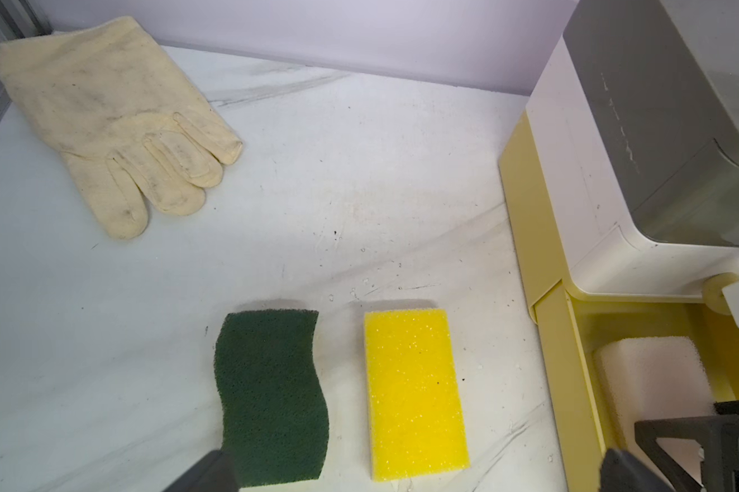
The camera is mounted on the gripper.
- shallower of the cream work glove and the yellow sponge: The yellow sponge.
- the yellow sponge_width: 7.0 centimetres.
